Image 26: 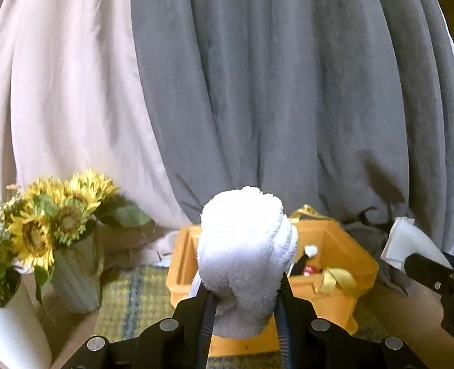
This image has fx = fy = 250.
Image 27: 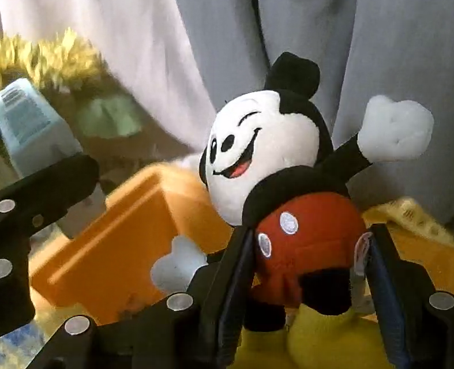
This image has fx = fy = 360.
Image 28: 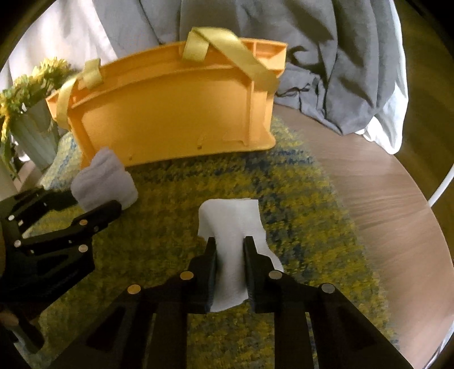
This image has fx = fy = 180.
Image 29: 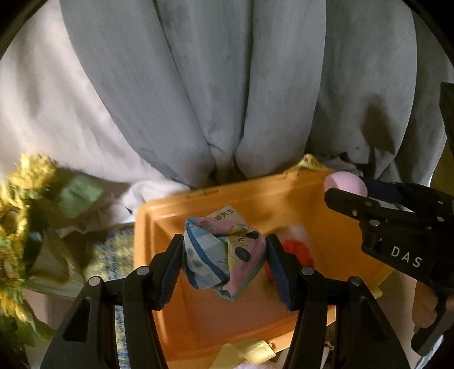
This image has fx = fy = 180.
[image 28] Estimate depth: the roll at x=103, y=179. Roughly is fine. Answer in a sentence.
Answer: From the lens, the roll at x=103, y=179 is about 127 mm away.
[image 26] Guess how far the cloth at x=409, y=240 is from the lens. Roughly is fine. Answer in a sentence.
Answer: The camera's distance to the cloth at x=409, y=240 comes out to 135 mm.
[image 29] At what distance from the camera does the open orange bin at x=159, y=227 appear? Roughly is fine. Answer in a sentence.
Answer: Relative to the camera, the open orange bin at x=159, y=227 sits at a depth of 211 mm.
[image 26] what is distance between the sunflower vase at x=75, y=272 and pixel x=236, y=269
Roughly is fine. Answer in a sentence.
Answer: The 3D distance between the sunflower vase at x=75, y=272 and pixel x=236, y=269 comes to 405 mm.
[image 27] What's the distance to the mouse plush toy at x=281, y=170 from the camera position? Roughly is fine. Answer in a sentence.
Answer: Relative to the camera, the mouse plush toy at x=281, y=170 sits at a depth of 125 mm.
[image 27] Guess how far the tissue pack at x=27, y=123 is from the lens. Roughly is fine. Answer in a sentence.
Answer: The estimated depth of the tissue pack at x=27, y=123 from the camera is 131 mm.
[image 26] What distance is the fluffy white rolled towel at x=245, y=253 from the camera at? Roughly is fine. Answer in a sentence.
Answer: The fluffy white rolled towel at x=245, y=253 sits 92 mm from the camera.
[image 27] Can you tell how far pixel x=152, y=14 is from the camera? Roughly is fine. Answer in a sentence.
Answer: Looking through the camera, pixel x=152, y=14 is about 408 mm away.
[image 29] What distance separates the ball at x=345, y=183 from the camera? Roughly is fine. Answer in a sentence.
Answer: The distance from the camera to the ball at x=345, y=183 is 124 mm.
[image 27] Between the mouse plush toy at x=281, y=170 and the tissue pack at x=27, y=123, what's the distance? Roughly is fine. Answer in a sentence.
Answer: The real-world distance between the mouse plush toy at x=281, y=170 and the tissue pack at x=27, y=123 is approximately 106 mm.
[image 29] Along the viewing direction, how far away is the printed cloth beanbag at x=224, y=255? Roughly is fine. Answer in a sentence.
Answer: The distance from the camera to the printed cloth beanbag at x=224, y=255 is 92 mm.
